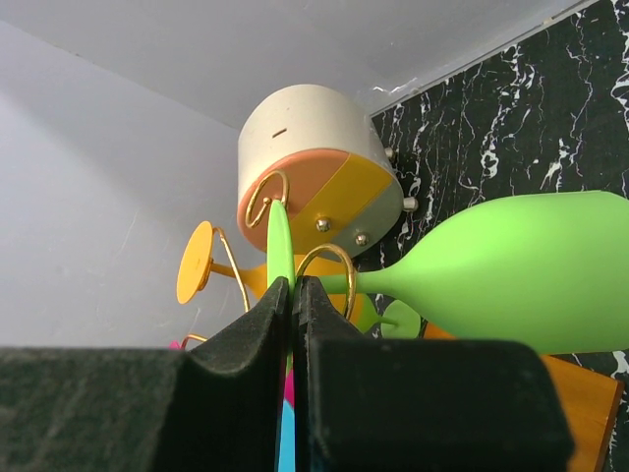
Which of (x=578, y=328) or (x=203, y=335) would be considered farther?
(x=203, y=335)

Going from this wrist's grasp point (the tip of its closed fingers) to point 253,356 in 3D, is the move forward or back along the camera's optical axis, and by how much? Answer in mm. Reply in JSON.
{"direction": "back", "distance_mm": 78}

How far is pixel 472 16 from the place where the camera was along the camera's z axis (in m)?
0.552

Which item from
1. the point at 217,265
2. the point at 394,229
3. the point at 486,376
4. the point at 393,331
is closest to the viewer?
the point at 486,376

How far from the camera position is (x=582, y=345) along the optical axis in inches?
6.45

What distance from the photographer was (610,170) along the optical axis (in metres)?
0.401

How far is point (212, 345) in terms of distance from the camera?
7.9 cm

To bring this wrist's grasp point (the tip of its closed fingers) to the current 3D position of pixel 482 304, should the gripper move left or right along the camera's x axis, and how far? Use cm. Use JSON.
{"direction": "right", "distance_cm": 7.9}

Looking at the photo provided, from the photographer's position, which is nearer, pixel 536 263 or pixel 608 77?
pixel 536 263

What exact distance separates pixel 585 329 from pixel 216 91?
82.7 cm

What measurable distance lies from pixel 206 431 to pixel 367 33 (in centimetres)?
68.3

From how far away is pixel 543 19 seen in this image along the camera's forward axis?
20.39 inches

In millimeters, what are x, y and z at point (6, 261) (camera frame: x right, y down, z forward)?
(-545, 38, 675)

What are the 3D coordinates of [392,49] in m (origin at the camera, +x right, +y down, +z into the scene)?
(0.129, -0.317, 0.641)

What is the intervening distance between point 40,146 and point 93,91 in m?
0.154

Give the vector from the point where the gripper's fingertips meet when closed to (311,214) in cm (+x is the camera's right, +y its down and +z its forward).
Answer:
(0.2, -5.2, 40.4)

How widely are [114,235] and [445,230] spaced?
75.9 cm

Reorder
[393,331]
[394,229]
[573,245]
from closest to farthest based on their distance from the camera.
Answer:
[573,245] → [393,331] → [394,229]

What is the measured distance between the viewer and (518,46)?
0.539 meters

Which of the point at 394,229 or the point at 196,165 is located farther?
the point at 196,165

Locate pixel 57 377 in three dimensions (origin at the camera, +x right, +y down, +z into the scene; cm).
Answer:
(-2.1, 1.1, 3.1)

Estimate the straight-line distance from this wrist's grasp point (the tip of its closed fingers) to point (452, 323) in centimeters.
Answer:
7.6

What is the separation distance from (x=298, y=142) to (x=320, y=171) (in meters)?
0.047

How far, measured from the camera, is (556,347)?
0.540 ft

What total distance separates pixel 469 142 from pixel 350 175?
7.71 inches

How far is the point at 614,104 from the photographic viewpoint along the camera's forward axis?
0.416m

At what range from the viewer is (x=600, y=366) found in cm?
36.2
